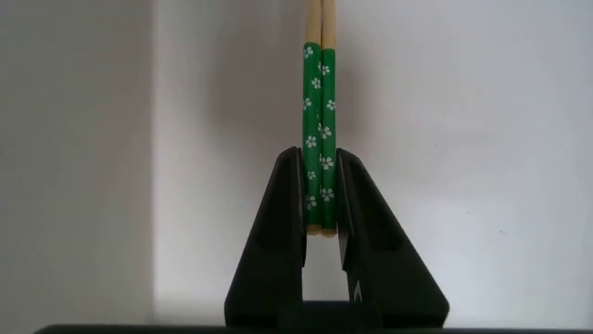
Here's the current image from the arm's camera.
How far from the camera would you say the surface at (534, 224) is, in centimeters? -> 19.7 cm, roughly.
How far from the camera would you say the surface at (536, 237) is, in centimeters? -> 19.8 cm, roughly.
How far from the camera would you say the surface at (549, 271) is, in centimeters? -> 20.0 cm, roughly.
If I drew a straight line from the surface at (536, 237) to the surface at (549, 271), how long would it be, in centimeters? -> The distance is about 2.6 cm.
